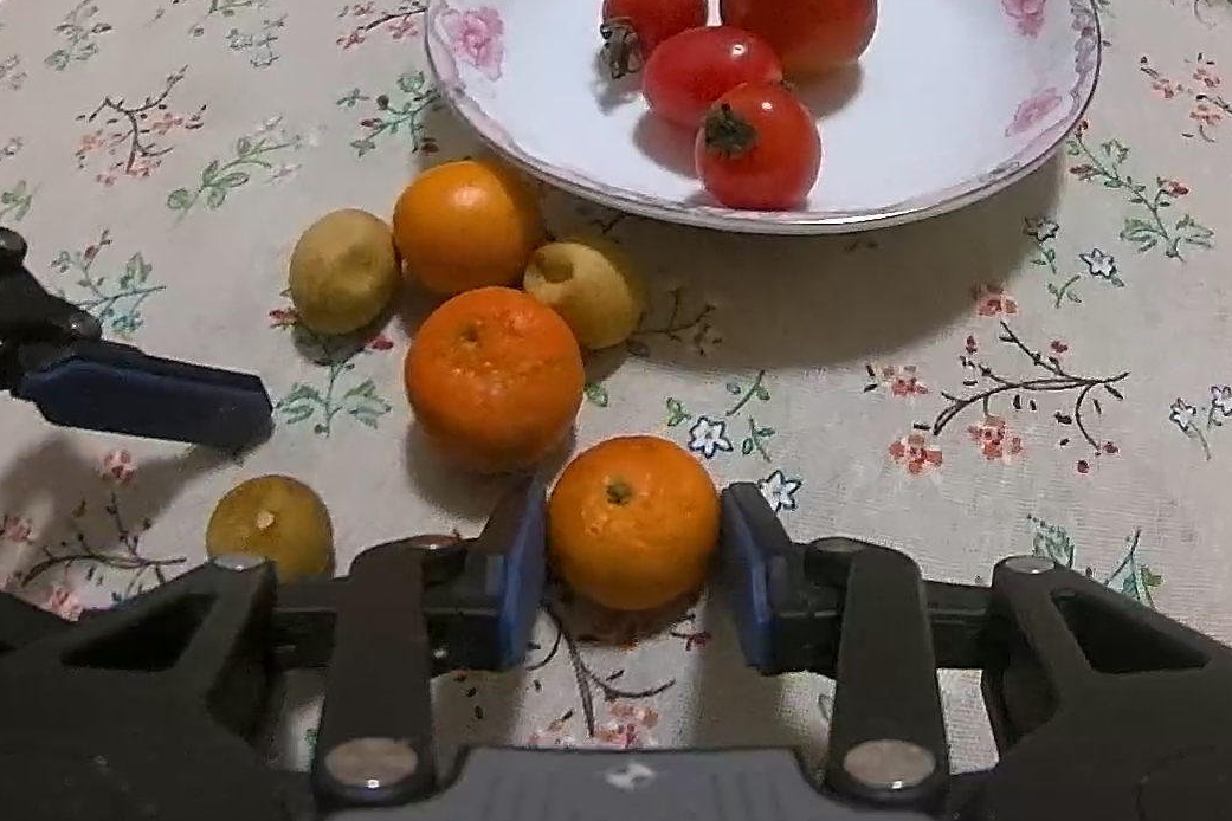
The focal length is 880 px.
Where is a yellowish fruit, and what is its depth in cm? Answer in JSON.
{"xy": [270, 523], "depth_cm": 15.5}
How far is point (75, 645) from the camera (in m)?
0.069
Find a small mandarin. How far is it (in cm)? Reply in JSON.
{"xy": [633, 518], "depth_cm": 14.3}
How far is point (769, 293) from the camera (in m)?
0.204
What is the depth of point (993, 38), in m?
0.235
